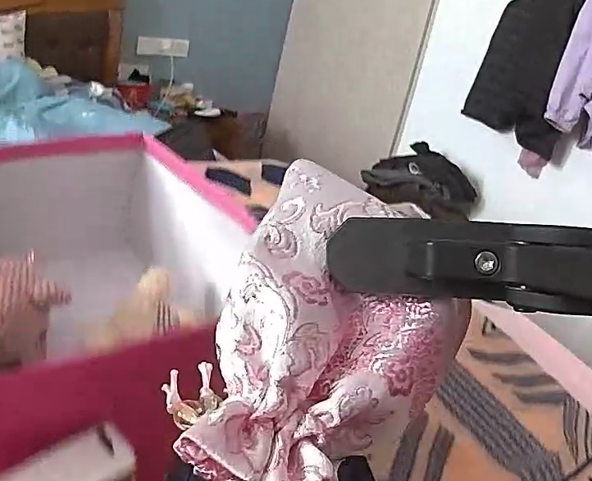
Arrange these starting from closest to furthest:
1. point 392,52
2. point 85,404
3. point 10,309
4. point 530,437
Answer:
point 85,404 < point 10,309 < point 530,437 < point 392,52

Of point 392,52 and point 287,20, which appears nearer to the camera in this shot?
point 392,52

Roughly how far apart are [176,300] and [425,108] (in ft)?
5.581

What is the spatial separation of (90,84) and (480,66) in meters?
1.359

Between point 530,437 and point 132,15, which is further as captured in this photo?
point 132,15

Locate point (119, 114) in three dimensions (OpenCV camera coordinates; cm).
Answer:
(-44.6, -34.1, 123.1)

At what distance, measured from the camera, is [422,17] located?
1812mm

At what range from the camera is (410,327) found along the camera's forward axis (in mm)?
118

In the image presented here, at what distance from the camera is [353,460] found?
10.3 centimetres

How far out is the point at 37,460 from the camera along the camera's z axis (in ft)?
0.506

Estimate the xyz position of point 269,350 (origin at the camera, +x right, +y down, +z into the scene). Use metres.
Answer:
(-0.006, 0.024, 0.110)

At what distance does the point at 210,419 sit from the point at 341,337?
3.7cm

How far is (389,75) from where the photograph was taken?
197.9 cm

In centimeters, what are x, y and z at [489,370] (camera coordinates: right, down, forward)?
(17.0, 10.7, 40.6)

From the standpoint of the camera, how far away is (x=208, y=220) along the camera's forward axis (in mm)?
329

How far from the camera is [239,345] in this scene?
0.371ft

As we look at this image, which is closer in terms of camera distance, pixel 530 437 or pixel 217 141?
pixel 530 437

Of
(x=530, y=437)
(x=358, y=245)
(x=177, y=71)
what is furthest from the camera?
(x=177, y=71)

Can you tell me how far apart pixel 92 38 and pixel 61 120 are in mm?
863

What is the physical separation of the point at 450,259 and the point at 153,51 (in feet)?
7.622

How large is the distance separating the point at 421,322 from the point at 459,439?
25.0cm

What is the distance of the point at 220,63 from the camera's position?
2355mm

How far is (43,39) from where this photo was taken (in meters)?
1.742
